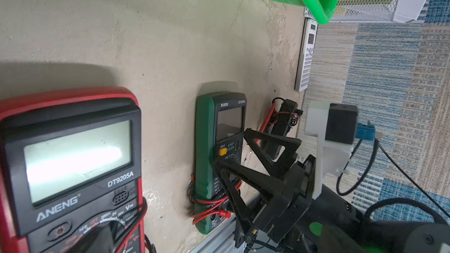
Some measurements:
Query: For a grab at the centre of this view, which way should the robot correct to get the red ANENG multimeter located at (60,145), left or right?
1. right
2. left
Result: 2
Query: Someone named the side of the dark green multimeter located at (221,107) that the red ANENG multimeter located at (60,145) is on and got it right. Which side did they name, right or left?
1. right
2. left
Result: 2
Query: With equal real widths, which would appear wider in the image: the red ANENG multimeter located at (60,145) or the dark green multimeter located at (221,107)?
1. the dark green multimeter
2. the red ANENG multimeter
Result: 2
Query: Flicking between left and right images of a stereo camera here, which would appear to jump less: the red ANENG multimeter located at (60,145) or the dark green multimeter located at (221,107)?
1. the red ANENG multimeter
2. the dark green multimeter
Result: 2
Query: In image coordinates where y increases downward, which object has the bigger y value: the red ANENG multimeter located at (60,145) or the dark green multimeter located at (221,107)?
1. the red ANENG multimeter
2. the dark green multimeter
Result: 1
